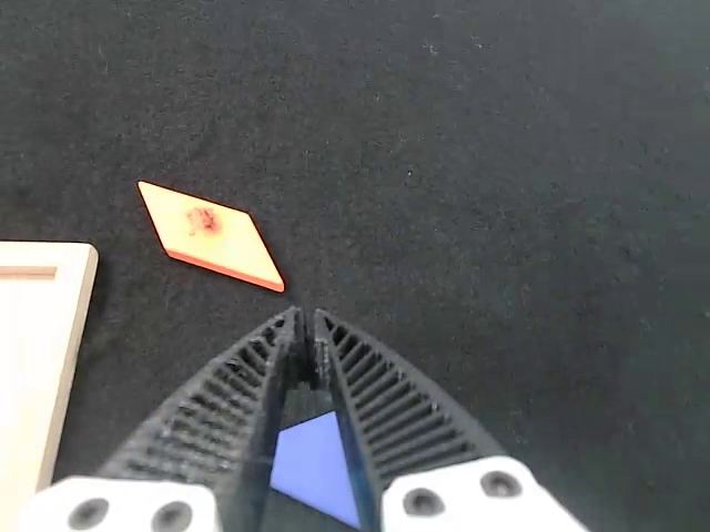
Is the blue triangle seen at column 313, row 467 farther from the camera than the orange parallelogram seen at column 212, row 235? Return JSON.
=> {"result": false}
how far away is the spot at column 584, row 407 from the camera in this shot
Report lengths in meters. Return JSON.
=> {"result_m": 0.185}
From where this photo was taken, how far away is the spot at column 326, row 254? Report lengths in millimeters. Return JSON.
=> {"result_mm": 207}
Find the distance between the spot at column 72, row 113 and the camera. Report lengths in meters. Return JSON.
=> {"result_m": 0.233}
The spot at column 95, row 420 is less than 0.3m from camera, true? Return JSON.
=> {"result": true}
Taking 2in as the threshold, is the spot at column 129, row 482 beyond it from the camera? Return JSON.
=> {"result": true}
